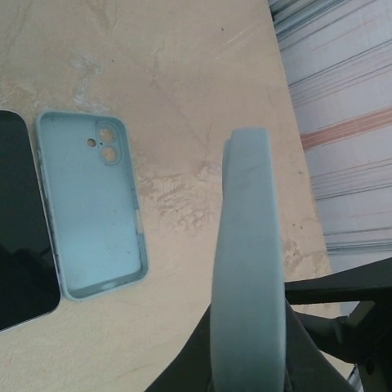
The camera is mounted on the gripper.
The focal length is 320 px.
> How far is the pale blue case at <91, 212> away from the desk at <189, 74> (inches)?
8.2 in.
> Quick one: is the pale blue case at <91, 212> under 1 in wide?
No.
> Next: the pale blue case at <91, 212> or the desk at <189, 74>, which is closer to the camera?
The pale blue case.
